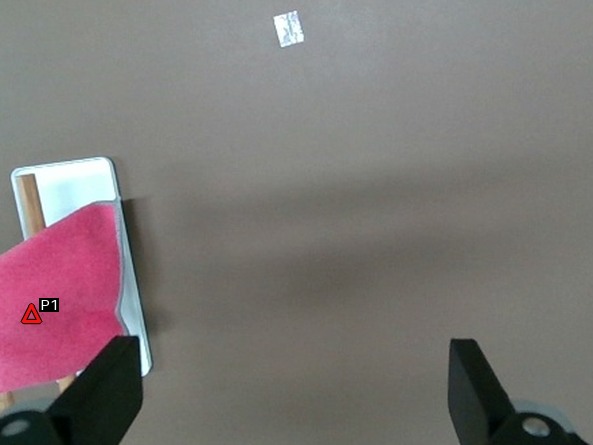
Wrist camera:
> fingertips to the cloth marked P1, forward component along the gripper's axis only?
10.2 inches
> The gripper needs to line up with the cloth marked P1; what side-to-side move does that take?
9.5 inches to the left
